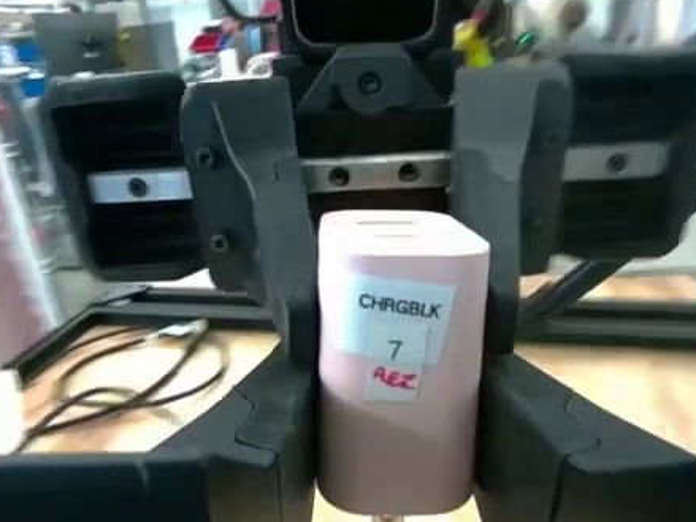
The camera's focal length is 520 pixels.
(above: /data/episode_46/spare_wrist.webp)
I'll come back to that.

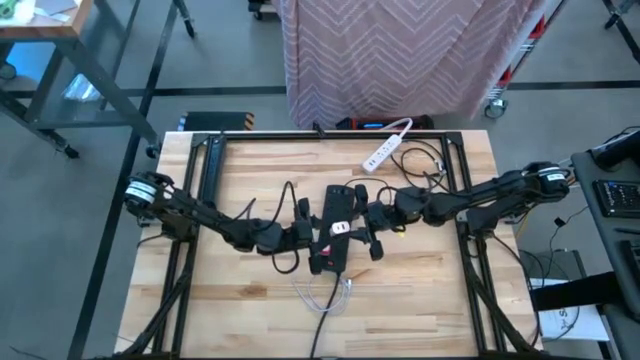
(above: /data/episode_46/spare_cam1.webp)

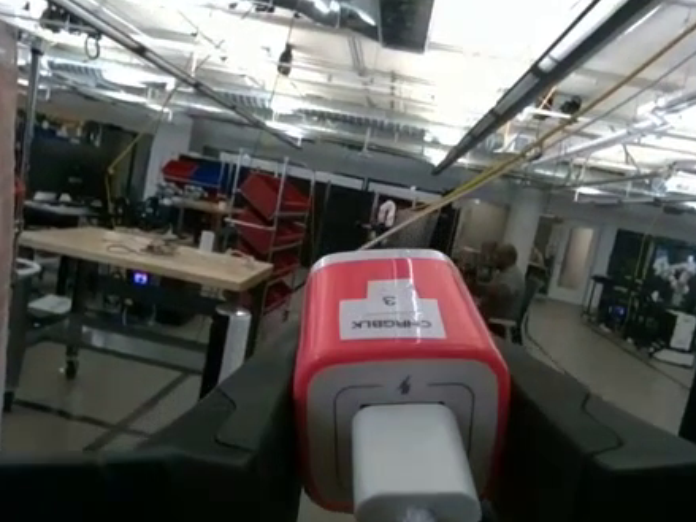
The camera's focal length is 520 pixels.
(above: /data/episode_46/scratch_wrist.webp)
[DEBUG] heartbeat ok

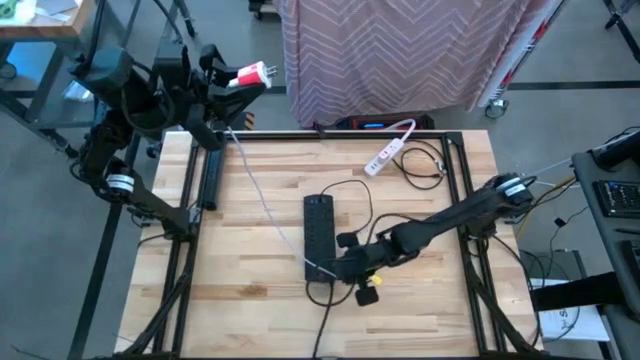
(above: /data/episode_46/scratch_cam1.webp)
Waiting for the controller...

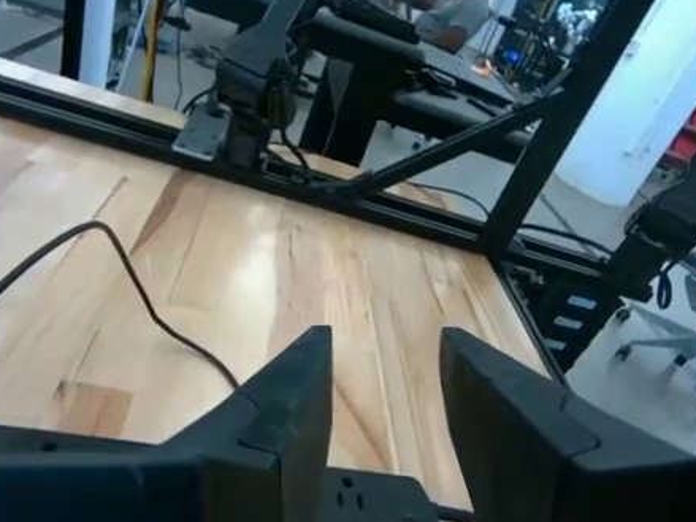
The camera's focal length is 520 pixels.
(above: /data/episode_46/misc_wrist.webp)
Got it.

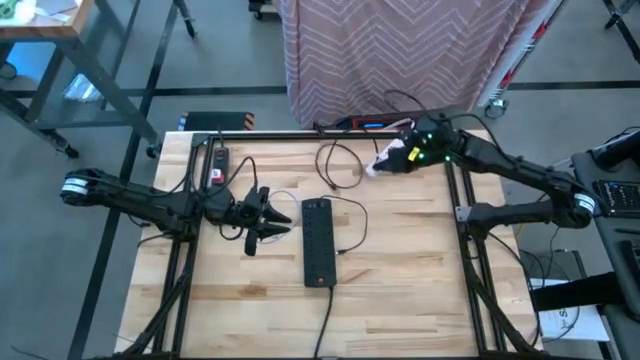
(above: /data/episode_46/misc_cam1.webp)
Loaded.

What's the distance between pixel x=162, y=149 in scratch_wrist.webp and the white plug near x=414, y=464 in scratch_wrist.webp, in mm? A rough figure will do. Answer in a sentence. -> I'd say 4940 millimeters.
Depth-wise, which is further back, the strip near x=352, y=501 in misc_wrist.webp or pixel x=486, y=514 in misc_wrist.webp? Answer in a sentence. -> The strip near x=352, y=501 in misc_wrist.webp is farther.
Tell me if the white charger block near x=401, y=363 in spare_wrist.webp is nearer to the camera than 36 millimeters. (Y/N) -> N
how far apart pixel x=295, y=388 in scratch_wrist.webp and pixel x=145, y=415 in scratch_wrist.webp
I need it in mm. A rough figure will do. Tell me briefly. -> Somewhere around 3355 millimeters.
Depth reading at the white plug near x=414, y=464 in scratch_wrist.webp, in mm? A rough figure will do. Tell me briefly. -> 68 millimeters, roughly.
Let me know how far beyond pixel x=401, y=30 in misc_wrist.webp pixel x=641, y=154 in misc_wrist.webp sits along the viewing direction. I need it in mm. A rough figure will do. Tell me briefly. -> Approximately 3042 millimeters.
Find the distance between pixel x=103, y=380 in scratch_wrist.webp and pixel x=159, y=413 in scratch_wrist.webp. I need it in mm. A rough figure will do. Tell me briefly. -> About 564 millimeters, straight-line.
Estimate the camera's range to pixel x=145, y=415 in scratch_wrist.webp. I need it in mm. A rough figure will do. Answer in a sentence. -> The depth is 3070 millimeters.
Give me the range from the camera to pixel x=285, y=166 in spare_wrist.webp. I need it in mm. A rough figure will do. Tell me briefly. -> Maybe 122 millimeters.
